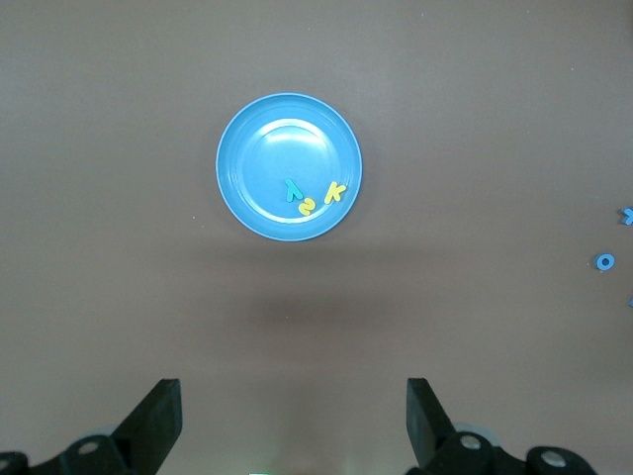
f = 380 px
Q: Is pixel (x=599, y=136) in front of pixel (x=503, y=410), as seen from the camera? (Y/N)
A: Y
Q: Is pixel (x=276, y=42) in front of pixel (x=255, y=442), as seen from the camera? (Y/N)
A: Y
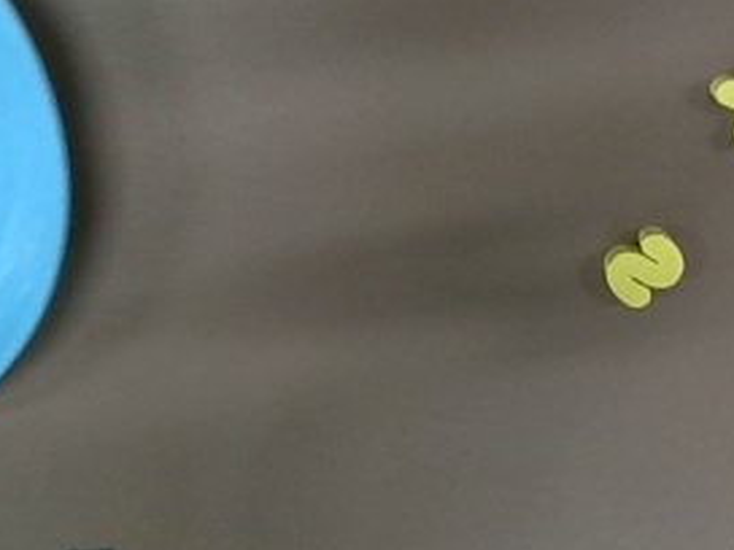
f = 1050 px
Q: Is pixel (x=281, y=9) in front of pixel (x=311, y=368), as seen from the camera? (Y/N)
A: Y
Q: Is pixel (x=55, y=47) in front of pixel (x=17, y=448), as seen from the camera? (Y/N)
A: Y
